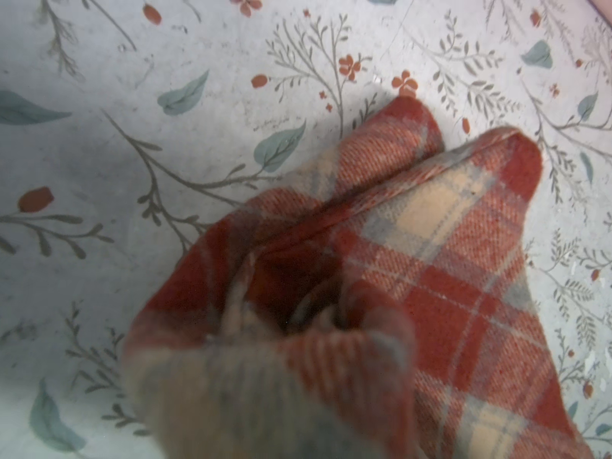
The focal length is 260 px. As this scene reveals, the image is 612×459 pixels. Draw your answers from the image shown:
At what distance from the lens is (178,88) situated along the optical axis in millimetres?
111

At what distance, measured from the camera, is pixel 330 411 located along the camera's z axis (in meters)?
0.070

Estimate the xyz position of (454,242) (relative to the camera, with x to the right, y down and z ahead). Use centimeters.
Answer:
(7.8, 0.6, 13.5)

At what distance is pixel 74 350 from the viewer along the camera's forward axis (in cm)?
9.8

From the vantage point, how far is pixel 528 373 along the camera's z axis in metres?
0.138

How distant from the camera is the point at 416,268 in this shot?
129mm

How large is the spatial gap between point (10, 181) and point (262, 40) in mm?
115

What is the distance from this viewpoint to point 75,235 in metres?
0.099

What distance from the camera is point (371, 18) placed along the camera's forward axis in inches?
5.59

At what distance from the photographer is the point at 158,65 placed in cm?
10.9

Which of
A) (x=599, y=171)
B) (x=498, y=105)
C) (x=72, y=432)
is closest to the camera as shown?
(x=72, y=432)

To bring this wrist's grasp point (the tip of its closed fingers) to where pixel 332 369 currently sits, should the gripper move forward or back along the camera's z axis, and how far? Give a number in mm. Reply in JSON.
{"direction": "back", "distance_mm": 21}

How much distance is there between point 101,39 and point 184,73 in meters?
0.032

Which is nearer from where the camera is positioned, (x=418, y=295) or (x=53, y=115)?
(x=53, y=115)

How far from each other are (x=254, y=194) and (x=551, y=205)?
208 millimetres

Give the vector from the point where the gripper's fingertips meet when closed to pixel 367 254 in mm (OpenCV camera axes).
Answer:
(30, -39, 29)

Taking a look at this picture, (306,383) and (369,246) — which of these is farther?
(369,246)

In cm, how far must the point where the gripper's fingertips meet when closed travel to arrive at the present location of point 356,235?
6.1

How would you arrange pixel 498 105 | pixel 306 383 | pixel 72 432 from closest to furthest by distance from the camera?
pixel 306 383
pixel 72 432
pixel 498 105

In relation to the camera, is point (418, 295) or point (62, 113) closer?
point (62, 113)

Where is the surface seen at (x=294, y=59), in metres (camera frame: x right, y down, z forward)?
(-0.006, -0.079, 0.128)

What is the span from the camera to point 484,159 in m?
0.142

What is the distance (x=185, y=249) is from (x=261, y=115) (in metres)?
0.067

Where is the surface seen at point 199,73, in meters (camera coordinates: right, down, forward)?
(-0.047, -0.065, 0.114)

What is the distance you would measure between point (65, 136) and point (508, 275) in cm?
21.9

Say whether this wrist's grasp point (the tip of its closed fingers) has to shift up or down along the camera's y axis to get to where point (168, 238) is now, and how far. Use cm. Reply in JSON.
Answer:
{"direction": "up", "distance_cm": 4.7}

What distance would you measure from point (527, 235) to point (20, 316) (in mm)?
268
